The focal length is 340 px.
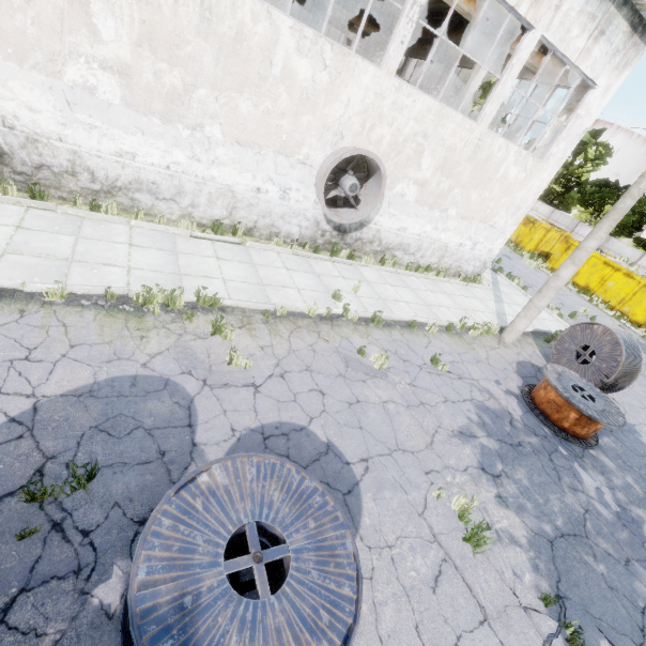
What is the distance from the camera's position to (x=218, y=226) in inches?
380

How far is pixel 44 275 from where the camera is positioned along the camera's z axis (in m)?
6.11

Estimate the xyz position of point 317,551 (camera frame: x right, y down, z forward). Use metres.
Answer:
(-0.06, 2.25, 3.41)

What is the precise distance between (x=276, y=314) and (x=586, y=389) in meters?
8.30

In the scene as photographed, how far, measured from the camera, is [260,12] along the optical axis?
7.37 metres

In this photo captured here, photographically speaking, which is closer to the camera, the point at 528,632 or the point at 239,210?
the point at 528,632

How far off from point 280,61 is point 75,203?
19.8 feet

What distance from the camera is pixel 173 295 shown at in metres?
6.59

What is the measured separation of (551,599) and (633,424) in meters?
8.65

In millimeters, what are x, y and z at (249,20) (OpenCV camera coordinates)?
(-1607, -6623, 7393)

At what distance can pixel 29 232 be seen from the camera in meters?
6.86

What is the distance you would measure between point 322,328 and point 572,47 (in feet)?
39.0

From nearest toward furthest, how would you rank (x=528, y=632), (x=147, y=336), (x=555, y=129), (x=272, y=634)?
(x=272, y=634) < (x=528, y=632) < (x=147, y=336) < (x=555, y=129)

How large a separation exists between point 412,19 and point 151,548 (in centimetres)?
1165

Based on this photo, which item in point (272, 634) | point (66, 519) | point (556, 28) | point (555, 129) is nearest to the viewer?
point (272, 634)

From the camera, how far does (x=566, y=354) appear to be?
11.2 meters

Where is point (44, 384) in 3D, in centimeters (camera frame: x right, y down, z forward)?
(-374, 82, 456)

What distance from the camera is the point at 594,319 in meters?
18.9

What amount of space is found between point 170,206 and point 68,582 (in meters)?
8.45

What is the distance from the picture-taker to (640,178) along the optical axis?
9.05 meters

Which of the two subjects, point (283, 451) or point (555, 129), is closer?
point (283, 451)

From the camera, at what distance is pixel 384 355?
780 centimetres

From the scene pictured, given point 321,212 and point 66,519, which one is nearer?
point 66,519
